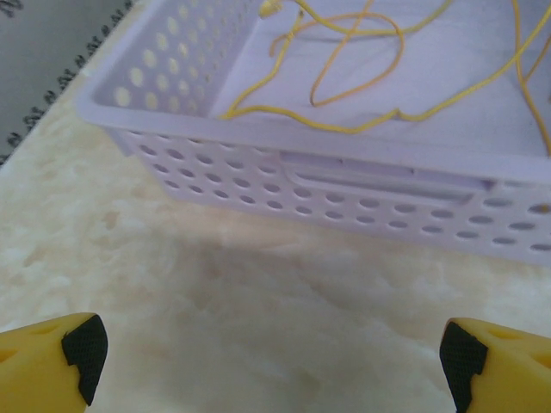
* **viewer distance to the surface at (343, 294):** 6.5 inches
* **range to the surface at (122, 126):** 5.1 inches
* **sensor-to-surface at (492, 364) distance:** 2.9 inches
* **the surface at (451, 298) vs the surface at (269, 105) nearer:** the surface at (451, 298)
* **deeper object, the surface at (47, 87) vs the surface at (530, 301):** the surface at (47, 87)
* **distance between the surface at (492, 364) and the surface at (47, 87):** 15.9 inches
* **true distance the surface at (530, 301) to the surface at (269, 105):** 7.4 inches
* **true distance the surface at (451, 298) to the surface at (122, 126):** 6.4 inches
